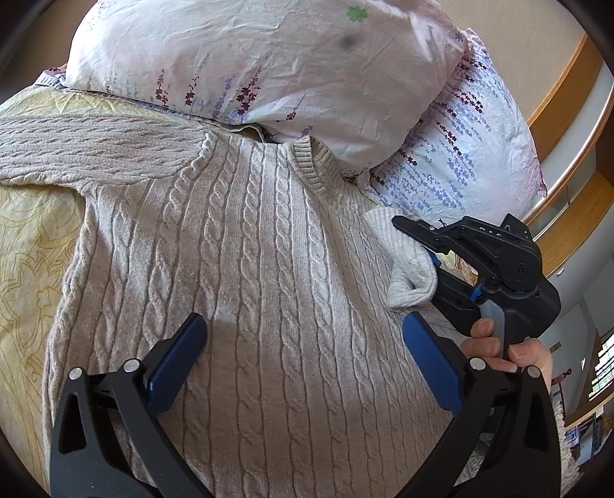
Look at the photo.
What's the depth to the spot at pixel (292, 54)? 0.173 meters
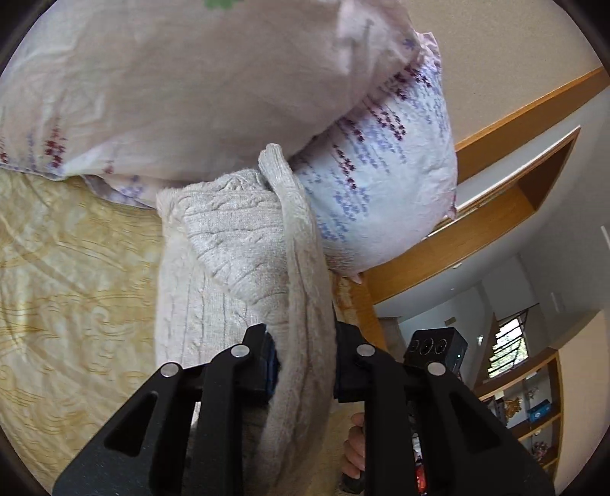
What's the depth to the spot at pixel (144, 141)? 0.123 meters
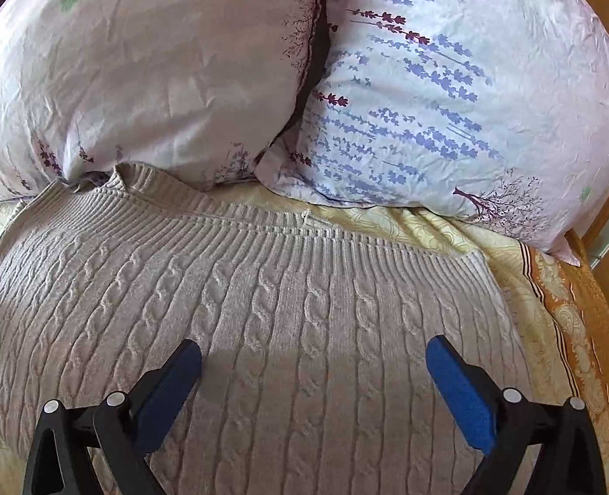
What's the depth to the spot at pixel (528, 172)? 0.181 meters
